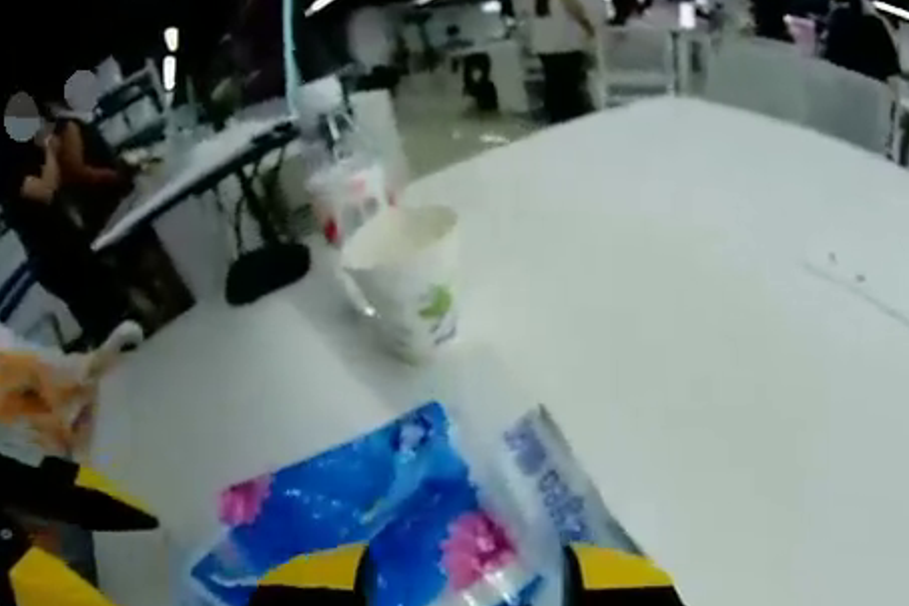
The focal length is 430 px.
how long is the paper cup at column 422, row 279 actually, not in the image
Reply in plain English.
At its longest, the paper cup at column 422, row 279 measures roughly 9.4 cm.
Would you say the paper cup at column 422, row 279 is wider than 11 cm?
no
